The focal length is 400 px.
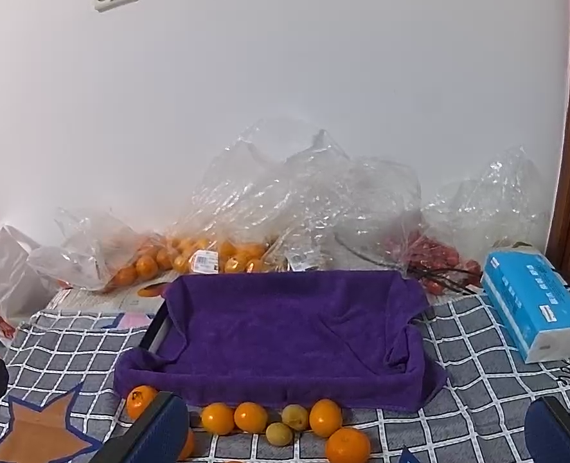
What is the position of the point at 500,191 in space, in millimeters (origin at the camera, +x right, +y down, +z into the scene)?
(323, -70, 539)

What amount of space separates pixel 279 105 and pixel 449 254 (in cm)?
35.7

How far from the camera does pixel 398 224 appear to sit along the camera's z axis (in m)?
0.512

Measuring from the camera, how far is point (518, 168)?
53.3 cm

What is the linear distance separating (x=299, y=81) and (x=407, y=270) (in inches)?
13.36

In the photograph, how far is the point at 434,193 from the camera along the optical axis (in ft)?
2.115

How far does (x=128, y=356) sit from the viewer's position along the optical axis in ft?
1.390

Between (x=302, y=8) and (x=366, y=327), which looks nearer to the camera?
(x=366, y=327)

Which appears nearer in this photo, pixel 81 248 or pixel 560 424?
pixel 560 424

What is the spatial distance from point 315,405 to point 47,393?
35.9 cm

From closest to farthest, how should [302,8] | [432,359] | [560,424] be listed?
[560,424] → [432,359] → [302,8]

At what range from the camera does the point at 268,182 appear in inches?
24.69

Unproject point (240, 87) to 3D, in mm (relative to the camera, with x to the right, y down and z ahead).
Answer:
(-78, -235, 618)

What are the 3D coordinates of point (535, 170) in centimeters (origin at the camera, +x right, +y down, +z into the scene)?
(44.3, -12.5, 60.7)

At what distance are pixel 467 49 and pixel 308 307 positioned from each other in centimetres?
47.8

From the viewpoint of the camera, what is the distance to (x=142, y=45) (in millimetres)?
598

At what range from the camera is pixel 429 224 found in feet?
2.000

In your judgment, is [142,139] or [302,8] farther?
[142,139]

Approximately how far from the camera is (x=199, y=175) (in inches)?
27.07

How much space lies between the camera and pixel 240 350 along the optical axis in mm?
466

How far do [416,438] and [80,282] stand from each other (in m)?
0.564

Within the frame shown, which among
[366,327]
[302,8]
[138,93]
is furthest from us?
[138,93]

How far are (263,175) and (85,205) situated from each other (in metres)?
0.392
